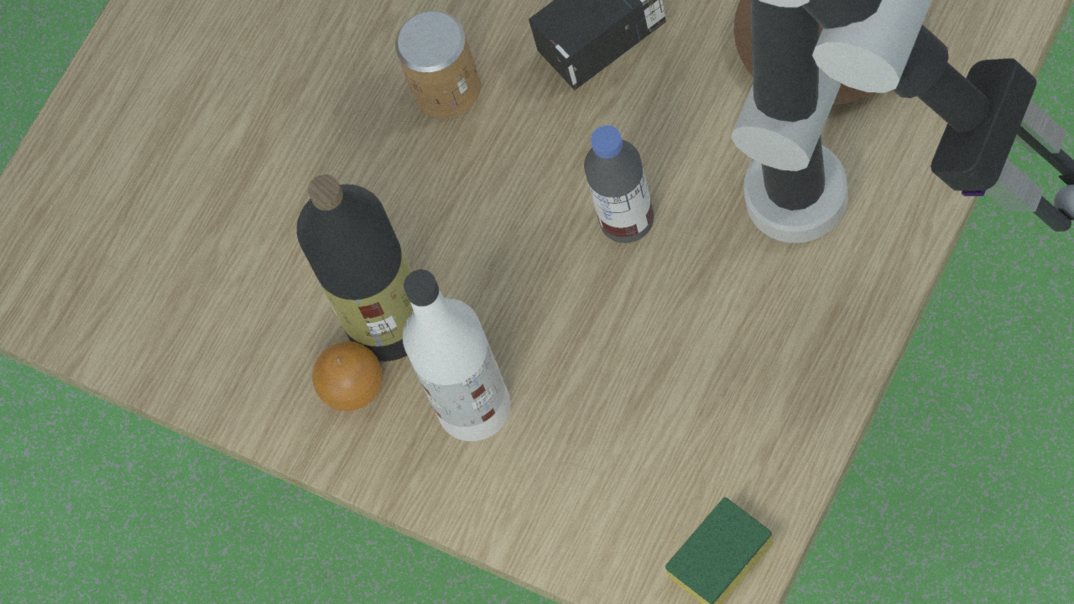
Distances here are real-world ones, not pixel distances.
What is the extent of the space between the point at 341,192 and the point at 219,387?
1.186 ft

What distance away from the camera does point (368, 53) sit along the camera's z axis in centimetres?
289.3

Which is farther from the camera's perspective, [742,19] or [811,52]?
[742,19]

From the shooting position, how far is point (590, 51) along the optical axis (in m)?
2.796

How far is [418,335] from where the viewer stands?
2.499m

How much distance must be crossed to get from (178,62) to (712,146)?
60.3 cm

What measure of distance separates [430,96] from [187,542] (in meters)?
0.924

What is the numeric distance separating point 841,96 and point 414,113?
457 millimetres

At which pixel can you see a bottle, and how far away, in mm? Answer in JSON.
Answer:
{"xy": [618, 186], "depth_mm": 2640}

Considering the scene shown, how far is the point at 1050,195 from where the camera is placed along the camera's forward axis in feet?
11.478

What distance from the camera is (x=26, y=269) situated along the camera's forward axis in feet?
9.331

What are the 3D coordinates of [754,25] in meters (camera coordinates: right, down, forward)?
(0.196, -0.249, 2.391)

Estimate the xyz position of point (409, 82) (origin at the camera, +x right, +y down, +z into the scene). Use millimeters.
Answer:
(-135, -231, 2803)

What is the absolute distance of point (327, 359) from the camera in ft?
8.789

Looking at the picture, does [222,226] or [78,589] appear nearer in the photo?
[222,226]

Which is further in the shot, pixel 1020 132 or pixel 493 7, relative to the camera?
pixel 493 7

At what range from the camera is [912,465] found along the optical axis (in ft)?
11.069

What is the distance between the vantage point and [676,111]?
110.59 inches
